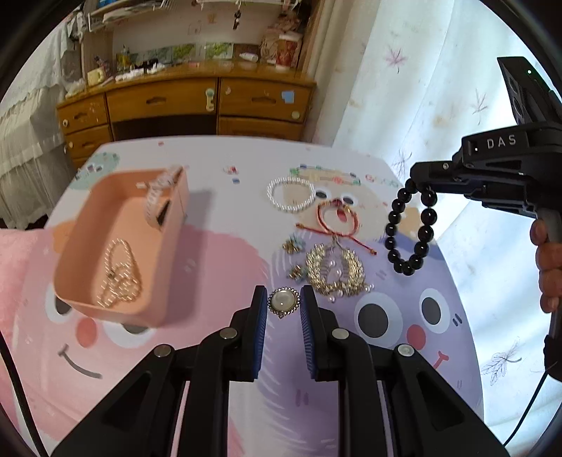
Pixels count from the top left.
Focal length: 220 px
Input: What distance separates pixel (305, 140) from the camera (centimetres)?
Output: 80.3
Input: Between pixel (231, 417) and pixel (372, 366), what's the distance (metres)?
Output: 0.151
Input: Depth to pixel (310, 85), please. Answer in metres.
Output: 0.631
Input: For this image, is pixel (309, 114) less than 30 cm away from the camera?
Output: no
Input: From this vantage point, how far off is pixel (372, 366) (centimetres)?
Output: 5.5
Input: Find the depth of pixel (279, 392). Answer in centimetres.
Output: 15.3
